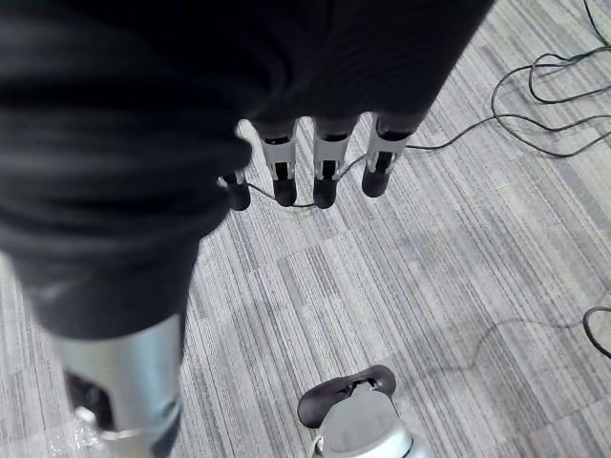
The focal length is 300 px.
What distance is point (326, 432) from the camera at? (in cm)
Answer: approximately 32.5 cm
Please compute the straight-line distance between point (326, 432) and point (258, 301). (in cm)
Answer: approximately 32.3 cm
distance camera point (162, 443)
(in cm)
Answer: approximately 15.2 cm
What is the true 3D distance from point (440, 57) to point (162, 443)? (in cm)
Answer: approximately 20.1 cm
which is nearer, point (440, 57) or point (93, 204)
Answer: point (93, 204)
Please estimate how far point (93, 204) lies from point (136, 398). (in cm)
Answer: approximately 10.2 cm
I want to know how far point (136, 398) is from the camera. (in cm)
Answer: approximately 13.0 cm
